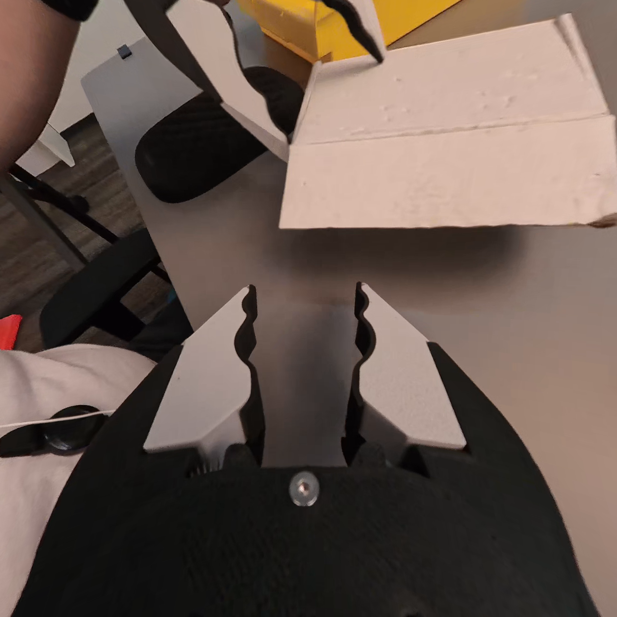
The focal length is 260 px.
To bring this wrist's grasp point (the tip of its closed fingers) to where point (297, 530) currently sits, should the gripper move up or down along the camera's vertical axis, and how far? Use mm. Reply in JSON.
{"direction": "down", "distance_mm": 52}

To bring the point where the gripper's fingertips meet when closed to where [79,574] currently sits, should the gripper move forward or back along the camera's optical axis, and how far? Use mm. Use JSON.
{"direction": "back", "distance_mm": 113}

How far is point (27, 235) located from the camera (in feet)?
5.39

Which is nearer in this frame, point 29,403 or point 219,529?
point 219,529

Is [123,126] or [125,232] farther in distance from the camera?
[125,232]

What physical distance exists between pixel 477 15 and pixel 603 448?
39.2 cm

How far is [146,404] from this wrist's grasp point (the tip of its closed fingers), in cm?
10.1

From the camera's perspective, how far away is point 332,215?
0.14m

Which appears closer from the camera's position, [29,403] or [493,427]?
[493,427]

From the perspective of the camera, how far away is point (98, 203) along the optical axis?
1621 mm

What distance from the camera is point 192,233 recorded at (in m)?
0.23

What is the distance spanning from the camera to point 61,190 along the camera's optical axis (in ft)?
5.90

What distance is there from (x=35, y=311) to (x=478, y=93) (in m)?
1.92

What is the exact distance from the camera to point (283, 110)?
0.814ft

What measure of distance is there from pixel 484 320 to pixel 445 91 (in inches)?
5.19

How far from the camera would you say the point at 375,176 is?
137mm

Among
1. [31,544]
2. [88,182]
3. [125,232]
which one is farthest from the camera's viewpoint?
[88,182]

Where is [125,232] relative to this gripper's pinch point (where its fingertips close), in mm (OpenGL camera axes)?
(-1012, 410, -1284)

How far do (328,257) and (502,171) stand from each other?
10.6 cm

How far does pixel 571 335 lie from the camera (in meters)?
0.14

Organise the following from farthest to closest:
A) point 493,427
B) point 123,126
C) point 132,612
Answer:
point 123,126
point 493,427
point 132,612

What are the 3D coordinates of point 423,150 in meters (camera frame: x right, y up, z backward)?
(0.059, 0.081, -0.133)

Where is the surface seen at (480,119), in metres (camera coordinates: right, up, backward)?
(0.087, 0.095, -0.131)

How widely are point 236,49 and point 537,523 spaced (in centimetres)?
22.4

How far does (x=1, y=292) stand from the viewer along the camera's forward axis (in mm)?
1460

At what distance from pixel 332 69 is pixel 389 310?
0.19 m

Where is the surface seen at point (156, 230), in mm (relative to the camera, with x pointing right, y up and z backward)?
(-144, 73, -244)
